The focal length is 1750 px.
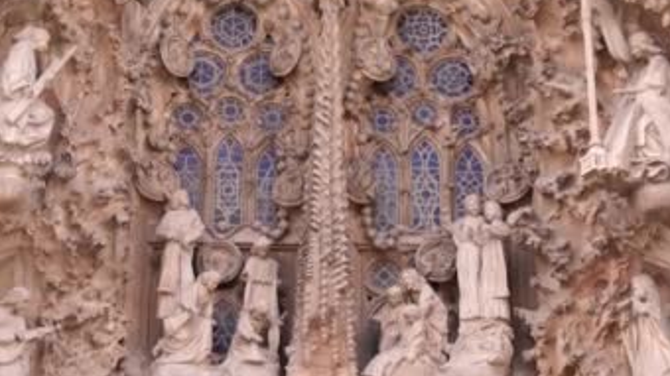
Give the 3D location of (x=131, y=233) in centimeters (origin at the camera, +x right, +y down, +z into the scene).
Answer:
(-126, 28, 1086)

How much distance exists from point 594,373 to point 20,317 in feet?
11.0

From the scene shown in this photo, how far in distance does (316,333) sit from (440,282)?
1030mm

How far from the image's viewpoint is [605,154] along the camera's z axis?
32.5ft

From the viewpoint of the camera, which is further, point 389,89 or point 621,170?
point 389,89

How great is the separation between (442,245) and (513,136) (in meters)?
0.87

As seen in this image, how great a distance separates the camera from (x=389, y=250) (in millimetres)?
11189

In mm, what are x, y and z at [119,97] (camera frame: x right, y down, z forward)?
(-1333, -560, 10853)

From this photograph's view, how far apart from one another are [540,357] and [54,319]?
291 cm

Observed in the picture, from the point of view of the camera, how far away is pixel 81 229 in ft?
33.6

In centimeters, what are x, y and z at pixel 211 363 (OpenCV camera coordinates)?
(-75, 107, 1065)

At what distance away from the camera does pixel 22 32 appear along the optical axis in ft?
34.0

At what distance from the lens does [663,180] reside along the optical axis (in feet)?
31.9

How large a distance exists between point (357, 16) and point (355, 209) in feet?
4.50

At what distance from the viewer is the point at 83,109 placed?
10.6m

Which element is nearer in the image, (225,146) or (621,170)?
(621,170)

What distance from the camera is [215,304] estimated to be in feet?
36.1

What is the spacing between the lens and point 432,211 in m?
11.4

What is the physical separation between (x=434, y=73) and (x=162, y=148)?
1924mm

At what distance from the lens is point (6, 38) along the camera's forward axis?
412 inches
